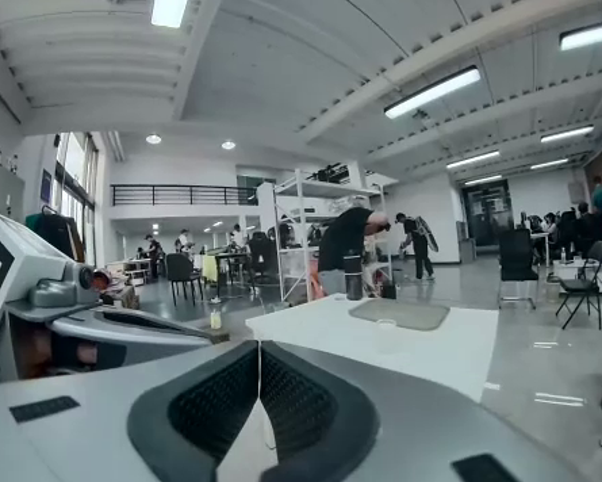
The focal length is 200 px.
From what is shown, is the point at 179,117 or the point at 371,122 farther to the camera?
the point at 371,122

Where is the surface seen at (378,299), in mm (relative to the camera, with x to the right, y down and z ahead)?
(391, 291, 1001)

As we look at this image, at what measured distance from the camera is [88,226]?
4095mm

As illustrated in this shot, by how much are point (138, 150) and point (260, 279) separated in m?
6.649

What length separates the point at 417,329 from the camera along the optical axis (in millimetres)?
630

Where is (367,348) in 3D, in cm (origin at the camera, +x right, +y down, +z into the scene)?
(20.2, 31.2, 56.2)

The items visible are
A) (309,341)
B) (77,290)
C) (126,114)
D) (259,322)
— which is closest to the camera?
(77,290)

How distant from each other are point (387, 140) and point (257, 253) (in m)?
3.708

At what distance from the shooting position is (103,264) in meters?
4.567

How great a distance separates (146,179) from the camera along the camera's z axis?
6.037 meters

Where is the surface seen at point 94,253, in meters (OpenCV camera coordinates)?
(-6.341, 0.407, 4.395)

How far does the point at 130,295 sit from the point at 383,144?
556.8cm

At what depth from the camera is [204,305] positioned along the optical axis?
116.79 inches

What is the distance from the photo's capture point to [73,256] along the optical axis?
1.652 meters

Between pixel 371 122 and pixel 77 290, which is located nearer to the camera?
pixel 77 290

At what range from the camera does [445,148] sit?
4.305 metres

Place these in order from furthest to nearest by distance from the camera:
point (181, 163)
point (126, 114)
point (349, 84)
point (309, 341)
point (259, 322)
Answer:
point (181, 163)
point (349, 84)
point (126, 114)
point (259, 322)
point (309, 341)

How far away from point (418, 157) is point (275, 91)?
169.99 inches

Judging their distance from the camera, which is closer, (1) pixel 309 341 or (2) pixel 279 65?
(1) pixel 309 341

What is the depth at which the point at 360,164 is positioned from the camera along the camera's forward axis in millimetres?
4363

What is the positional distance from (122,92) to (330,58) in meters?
2.350

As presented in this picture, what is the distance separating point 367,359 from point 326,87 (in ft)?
9.361

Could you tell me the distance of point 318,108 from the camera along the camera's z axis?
2.710 m
